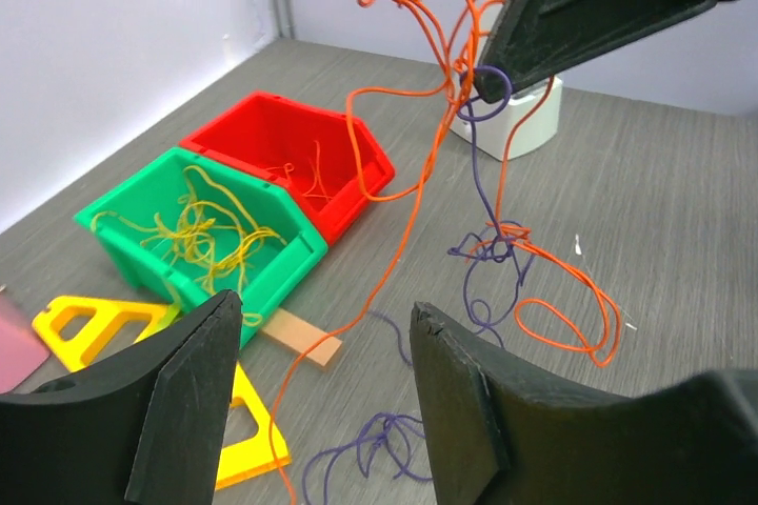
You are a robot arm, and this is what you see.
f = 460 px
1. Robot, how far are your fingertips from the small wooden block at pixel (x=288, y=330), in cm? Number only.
22.6
